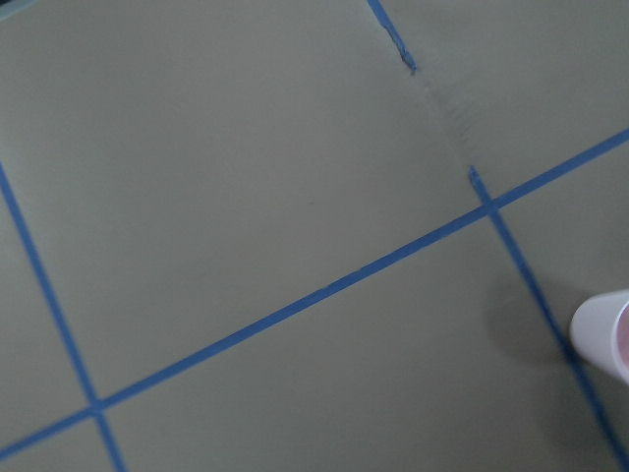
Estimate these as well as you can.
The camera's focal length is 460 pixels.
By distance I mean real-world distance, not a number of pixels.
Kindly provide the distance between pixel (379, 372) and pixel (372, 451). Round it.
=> ~7 cm
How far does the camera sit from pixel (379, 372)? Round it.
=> Somewhere near 41 cm.
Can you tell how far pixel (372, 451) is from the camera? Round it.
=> The camera is 40 cm from pixel (372, 451).
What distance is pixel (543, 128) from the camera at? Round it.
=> About 42 cm.
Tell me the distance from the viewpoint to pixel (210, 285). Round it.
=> Maybe 43 cm.
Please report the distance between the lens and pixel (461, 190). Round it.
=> About 42 cm from the camera.
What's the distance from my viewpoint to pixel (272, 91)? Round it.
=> I'd say 44 cm.
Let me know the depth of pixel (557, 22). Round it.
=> It's 43 cm away.
